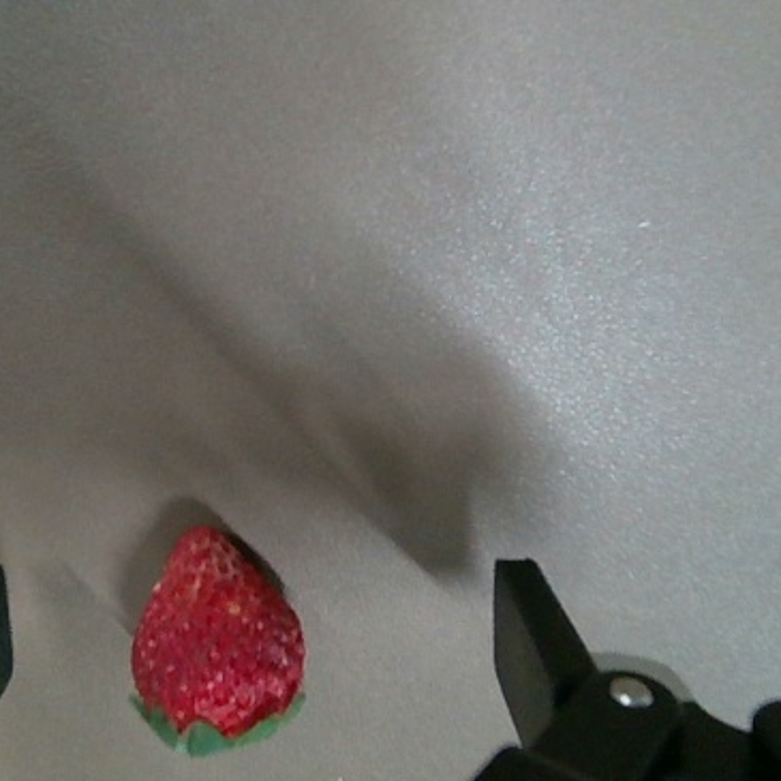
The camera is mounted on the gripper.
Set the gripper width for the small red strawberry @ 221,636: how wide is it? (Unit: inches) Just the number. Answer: 1.2
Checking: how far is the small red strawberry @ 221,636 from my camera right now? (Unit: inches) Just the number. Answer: 5.6
